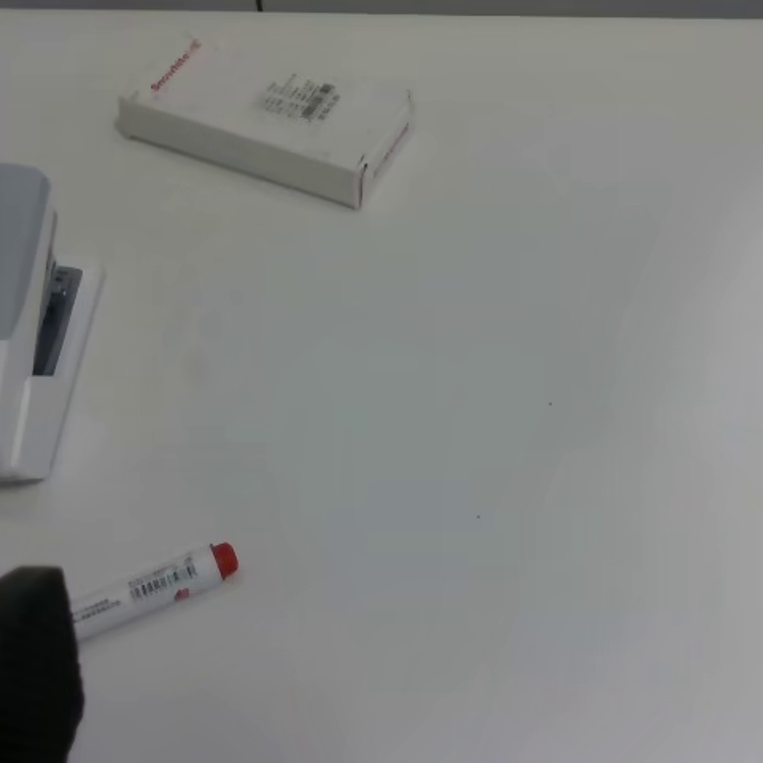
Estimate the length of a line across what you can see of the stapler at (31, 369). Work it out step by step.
Real span ≈ 13.8 cm
Opposite edges: (31, 167), (31, 480)
Apparent span = 480 - 167 = 313 px
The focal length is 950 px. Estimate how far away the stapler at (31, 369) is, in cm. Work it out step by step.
Depth = focal length * real span / apparent span = 950 * 13.8 / 313 = 41.9 cm
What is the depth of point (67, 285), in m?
0.474
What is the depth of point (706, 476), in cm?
44.1
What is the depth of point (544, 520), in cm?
42.4
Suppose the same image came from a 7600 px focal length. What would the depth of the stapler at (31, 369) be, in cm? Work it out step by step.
Depth = focal length * real span / apparent span = 7600 * 13.8 / 313 = 335.1 cm
